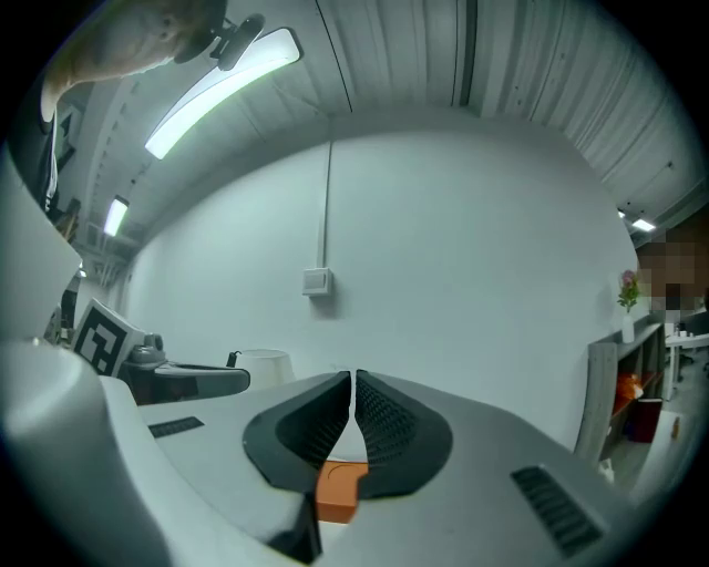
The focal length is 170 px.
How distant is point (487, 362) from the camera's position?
0.375m

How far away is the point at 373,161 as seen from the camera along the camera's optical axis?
65.0 cm

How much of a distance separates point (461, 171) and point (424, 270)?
494mm

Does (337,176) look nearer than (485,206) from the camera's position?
No

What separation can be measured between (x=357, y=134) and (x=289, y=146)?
0.454 metres

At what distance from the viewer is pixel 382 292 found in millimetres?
494

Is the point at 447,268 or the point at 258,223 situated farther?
the point at 258,223

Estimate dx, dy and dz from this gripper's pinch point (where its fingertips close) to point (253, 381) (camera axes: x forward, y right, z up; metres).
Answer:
(0.223, -0.236, -0.174)

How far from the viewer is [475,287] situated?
0.435 meters

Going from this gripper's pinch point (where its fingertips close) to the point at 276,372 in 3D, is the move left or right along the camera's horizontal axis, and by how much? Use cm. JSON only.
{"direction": "left", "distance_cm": 19.1}

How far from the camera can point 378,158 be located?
2.129ft

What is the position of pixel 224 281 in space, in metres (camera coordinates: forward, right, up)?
(0.687, -0.632, 0.021)

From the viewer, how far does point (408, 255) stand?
0.506 metres

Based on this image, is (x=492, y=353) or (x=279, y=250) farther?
(x=279, y=250)

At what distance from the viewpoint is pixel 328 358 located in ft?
1.579

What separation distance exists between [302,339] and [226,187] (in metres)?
1.233

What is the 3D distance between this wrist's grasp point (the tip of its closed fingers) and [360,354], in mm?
386

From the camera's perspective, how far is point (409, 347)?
0.438 m

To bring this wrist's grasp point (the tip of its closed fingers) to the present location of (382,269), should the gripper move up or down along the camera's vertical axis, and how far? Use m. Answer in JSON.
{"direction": "up", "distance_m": 0.104}

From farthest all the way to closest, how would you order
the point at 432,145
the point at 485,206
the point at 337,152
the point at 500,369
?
1. the point at 337,152
2. the point at 432,145
3. the point at 485,206
4. the point at 500,369

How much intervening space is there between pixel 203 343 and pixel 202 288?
0.303 meters

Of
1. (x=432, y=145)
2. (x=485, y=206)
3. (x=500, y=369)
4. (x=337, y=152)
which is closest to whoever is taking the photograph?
(x=500, y=369)

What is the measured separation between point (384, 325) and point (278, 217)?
642mm

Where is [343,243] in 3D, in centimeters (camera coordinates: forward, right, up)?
(56.9, -3.9, 15.0)

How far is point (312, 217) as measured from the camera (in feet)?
2.086

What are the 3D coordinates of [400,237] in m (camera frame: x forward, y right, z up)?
(0.527, 0.148, 0.160)

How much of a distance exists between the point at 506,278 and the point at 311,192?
0.819m
